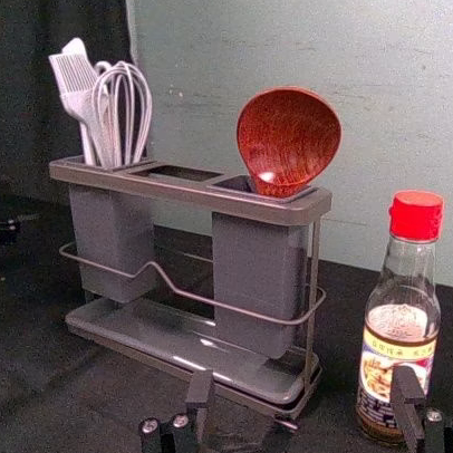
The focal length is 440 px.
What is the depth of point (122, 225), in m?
0.36
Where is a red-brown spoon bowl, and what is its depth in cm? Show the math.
Pixel: (289, 127)
Opposite edges: (242, 158), (338, 117)
Size in pixels = √((338 − 242)² + (158 − 117)²) = 104 px
Actual size ≈ 6.5 cm
Distance = focal length × actual size ÷ size in pixels = 440 × 6.5 ÷ 104 = 27.5 cm
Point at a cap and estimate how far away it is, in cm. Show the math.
Pixel: (415, 211)
Opposite edges: (391, 215), (442, 215)
Size in pixels = 442 − 391 = 51 px
Actual size ≈ 2.6 cm
Distance = focal length × actual size ÷ size in pixels = 440 × 2.6 ÷ 51 = 22.4 cm
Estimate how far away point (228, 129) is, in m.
0.93
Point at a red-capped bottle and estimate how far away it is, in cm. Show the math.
Pixel: (401, 331)
Opposite edges: (366, 312), (440, 320)
Size in pixels = √((440 − 366)² + (320 − 312)²) = 74 px
Actual size ≈ 4.2 cm
Distance = focal length × actual size ÷ size in pixels = 440 × 4.2 ÷ 74 = 25.0 cm
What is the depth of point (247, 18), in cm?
84.2
